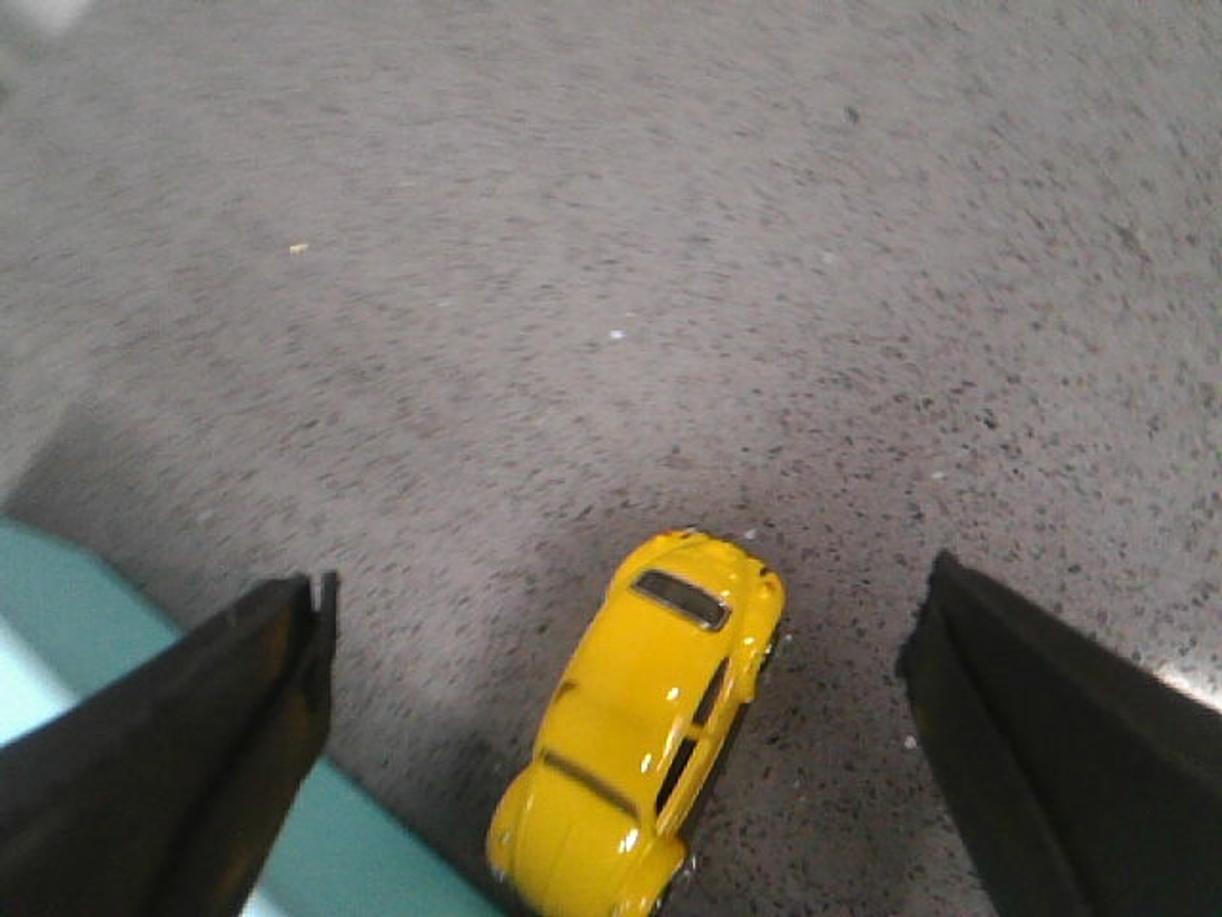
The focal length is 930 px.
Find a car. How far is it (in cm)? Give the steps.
Position in the image: (659, 679)
Opposite edges: (557, 690), (713, 766)
Size in the image = √((713 − 557)² + (766 − 690)²) = 174 px
Physical size ≈ 4.5 cm
Distance from the camera = focal length × physical size / size in the image = 930 × 4.5 / 174 = 24.1 cm
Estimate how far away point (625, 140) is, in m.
0.338
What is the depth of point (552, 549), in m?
0.292
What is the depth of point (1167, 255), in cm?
26.4
